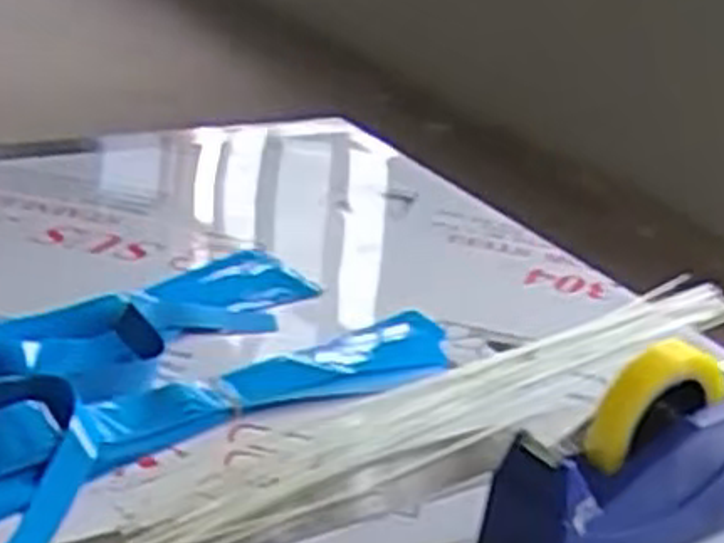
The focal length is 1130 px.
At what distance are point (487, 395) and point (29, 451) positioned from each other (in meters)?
0.347

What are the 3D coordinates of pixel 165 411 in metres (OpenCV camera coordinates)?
(-0.143, 0.102, 0.836)

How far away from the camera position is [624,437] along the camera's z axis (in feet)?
2.225

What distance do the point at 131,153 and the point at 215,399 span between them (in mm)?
686

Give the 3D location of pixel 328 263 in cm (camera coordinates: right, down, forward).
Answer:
(-3.6, -0.9, 126.6)

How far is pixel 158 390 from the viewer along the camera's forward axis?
0.855 metres

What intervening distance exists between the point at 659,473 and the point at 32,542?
388 mm

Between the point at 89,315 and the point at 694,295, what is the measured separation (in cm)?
58.6

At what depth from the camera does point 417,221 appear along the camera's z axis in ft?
4.209

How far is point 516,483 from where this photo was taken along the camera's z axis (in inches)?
26.37

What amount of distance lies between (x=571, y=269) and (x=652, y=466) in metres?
0.509

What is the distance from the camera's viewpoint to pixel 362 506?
0.761m

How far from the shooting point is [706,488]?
712 mm

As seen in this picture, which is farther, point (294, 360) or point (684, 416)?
point (294, 360)

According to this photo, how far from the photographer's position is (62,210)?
119.6cm

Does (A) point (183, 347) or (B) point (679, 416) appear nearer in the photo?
(B) point (679, 416)

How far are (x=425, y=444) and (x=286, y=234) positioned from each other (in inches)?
18.67

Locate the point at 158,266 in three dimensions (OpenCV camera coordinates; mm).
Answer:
(-196, -4, 1123)

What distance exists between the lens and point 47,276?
1184 mm

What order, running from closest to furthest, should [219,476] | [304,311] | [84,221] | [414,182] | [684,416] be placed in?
1. [684,416]
2. [219,476]
3. [304,311]
4. [84,221]
5. [414,182]

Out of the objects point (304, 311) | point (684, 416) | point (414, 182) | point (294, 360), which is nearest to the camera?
point (684, 416)

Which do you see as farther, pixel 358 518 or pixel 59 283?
pixel 59 283

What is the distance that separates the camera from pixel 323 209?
1.251 metres
